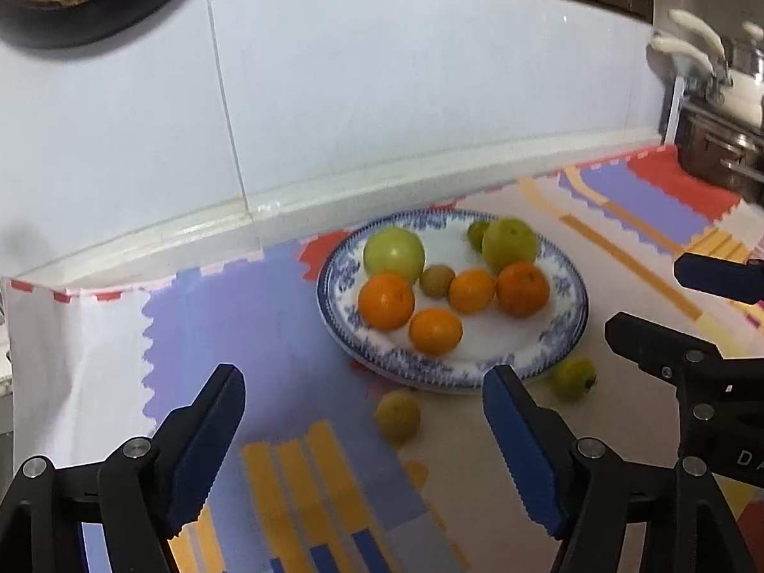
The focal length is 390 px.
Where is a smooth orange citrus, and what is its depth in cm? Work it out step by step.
Position in the image: (387, 296)
Edges: (376, 273), (395, 329)
Size in pixels = √((395 − 376)² + (329 − 273)²) = 59 px
True size ≈ 4.1 cm
Distance = focal length × true size ÷ size in pixels = 390 × 4.1 ÷ 59 = 27.1 cm
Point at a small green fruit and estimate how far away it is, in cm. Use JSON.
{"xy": [571, 376], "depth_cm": 21.0}
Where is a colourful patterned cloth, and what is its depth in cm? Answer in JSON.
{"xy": [330, 543], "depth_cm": 16.4}
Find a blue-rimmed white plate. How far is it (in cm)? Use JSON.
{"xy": [535, 342], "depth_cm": 25.2}
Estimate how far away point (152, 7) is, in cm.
21.5
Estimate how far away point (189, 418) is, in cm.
8.2
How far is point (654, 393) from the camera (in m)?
0.21
